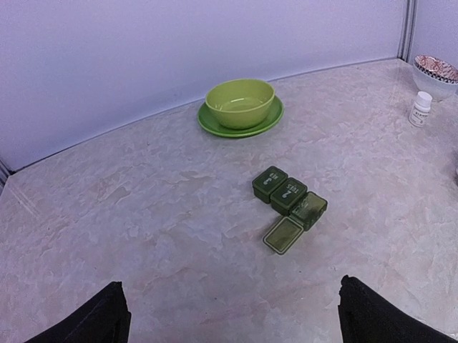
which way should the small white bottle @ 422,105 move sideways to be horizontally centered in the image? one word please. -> left
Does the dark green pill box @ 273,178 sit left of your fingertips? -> no
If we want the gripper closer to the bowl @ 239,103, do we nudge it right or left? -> right
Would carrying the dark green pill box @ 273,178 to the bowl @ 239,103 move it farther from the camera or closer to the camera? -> farther
